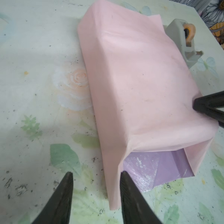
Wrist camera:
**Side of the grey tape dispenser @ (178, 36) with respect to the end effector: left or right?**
right

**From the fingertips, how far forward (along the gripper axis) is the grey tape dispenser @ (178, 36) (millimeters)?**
297

